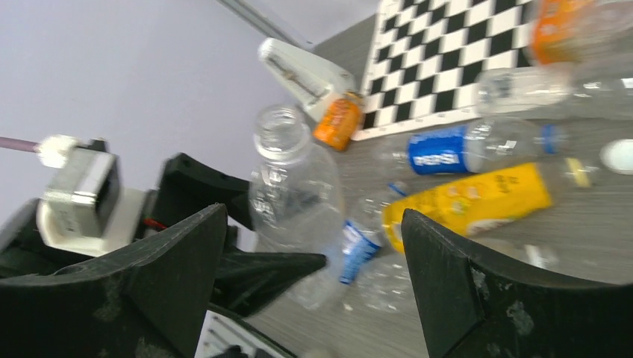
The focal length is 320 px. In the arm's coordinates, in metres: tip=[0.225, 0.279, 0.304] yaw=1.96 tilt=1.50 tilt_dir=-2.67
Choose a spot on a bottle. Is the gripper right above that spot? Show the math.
Bottle: at (297, 224)
Where the gripper would land: (534, 306)
Error right in the picture ≈ -0.049 m
Error up in the picture ≈ 0.023 m
Picture right, in the arm's axes = (cos(yaw), sin(yaw)) = (cos(1.96), sin(1.96)) = (-0.379, 0.925)
Picture up, in the arm's axes = (-sin(yaw), cos(yaw)) = (-0.925, -0.379)
Move = error right · picture right + error up · picture up = -0.049 · (-0.379, 0.925) + 0.023 · (-0.925, -0.379) = (-0.003, -0.054) m
New position = tip + move = (0.225, 0.279) + (-0.003, -0.054) = (0.222, 0.225) m
Length of the move = √((-0.003)² + (-0.054)²) = 0.054 m
Lined up (within 0.02 m)? 0.054 ≥ 0.02, so no
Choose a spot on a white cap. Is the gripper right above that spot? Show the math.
White cap: at (616, 153)
Where the gripper would land: (534, 306)
Error right in the picture ≈ 0.113 m
Error up in the picture ≈ 0.117 m
Picture right, in the arm's axes = (cos(yaw), sin(yaw)) = (cos(1.96), sin(1.96)) = (-0.379, 0.925)
Picture up, in the arm's axes = (-sin(yaw), cos(yaw)) = (-0.925, -0.379)
Move = error right · picture right + error up · picture up = 0.113 · (-0.379, 0.925) + 0.117 · (-0.925, -0.379) = (-0.151, 0.060) m
New position = tip + move = (0.225, 0.279) + (-0.151, 0.060) = (0.074, 0.339) m
Length of the move = √((-0.151)² + 0.060²) = 0.162 m
Lined up (within 0.02 m)? 0.162 ≥ 0.02, so no
